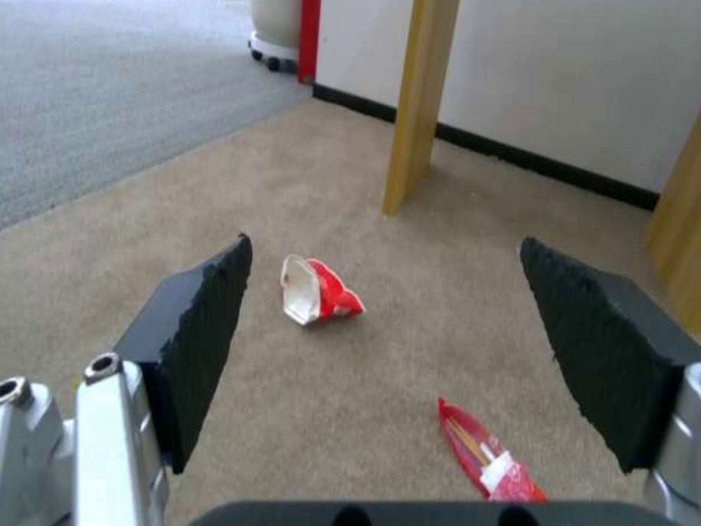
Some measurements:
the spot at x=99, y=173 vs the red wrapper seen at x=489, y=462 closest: The red wrapper seen at x=489, y=462.
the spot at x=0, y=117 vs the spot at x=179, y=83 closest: The spot at x=0, y=117.
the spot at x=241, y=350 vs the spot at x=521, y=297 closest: The spot at x=241, y=350.
